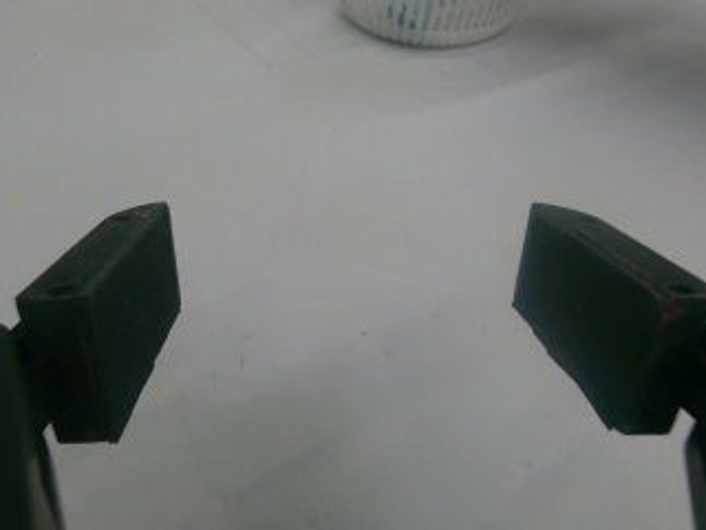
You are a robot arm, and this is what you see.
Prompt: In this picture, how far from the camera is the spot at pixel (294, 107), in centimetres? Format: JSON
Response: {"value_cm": 25.0}

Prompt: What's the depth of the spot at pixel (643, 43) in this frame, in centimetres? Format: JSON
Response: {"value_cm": 35.0}

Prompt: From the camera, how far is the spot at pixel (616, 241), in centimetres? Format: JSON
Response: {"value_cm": 9.1}

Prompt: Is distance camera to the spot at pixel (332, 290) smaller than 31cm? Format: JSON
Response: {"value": true}

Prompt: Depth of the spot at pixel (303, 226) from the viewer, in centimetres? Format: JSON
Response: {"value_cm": 19.5}

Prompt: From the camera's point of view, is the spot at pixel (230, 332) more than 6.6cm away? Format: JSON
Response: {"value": true}

